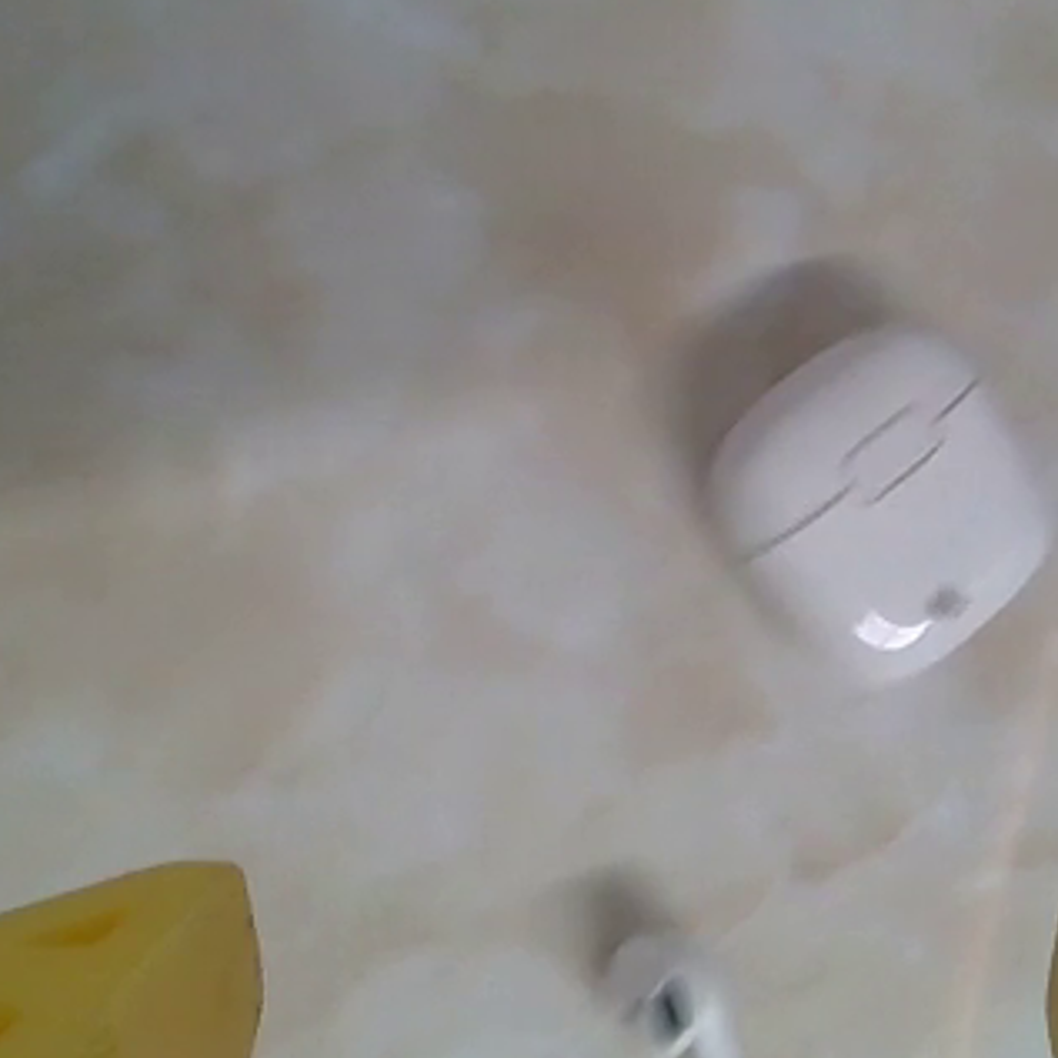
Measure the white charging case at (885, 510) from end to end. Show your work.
Physical size ≈ 4.4 cm
Edge pixels: (795, 375), (969, 636)
Apparent size = √((969 − 795)² + (636 − 375)²) = 314 px
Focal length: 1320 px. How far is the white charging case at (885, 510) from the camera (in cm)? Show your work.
Depth = focal length × physical size / apparent size = 1320 × 4.4 / 314 = 18.5 cm
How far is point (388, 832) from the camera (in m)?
0.175
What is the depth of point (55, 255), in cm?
17.1
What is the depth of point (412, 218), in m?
0.187
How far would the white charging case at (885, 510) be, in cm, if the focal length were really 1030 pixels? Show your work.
Depth = focal length × physical size / apparent size = 1030 × 4.4 / 314 = 14.4 cm
